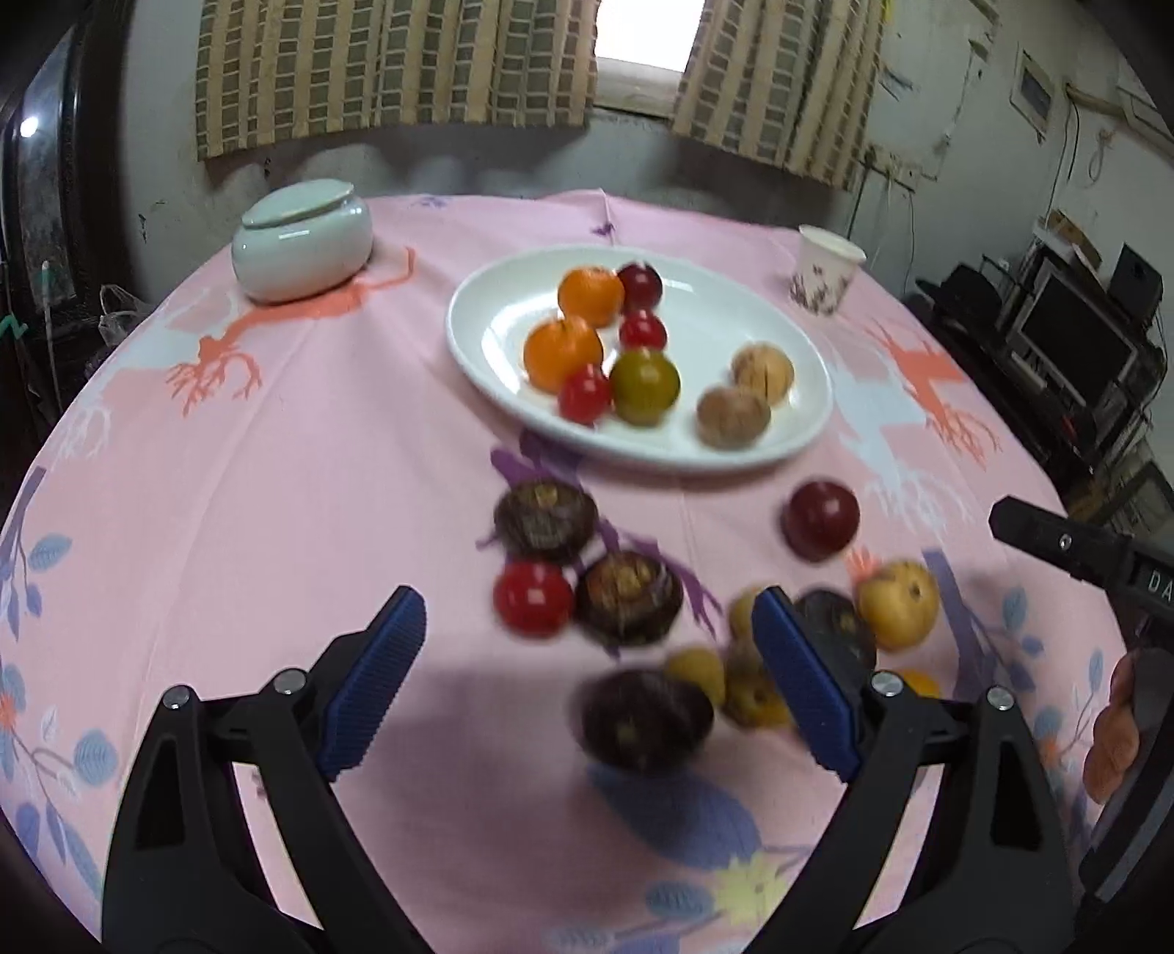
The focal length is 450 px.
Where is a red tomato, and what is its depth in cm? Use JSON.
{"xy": [534, 596], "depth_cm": 15.2}
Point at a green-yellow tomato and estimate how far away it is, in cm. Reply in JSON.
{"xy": [644, 386], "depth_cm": 22.6}
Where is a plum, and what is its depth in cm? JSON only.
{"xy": [820, 518], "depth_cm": 19.1}
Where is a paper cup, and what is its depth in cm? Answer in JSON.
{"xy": [830, 268], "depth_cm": 35.1}
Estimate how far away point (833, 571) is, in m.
0.20
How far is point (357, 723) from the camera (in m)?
0.07
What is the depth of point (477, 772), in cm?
12.6
